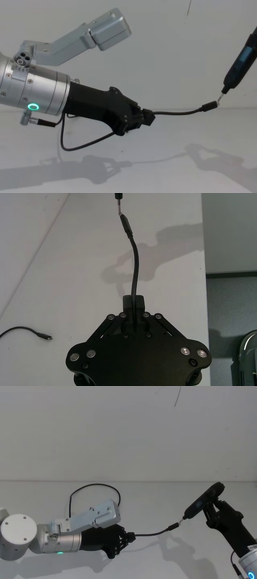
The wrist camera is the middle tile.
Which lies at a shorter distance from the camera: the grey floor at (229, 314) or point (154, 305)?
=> Point (154, 305)
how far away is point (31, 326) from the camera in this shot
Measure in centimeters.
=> 35.9 centimeters
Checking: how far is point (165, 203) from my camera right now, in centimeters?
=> 40.1 centimeters
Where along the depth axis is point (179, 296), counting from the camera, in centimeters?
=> 26.5 centimeters
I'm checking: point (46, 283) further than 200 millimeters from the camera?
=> Yes
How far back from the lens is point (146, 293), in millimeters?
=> 288 millimeters
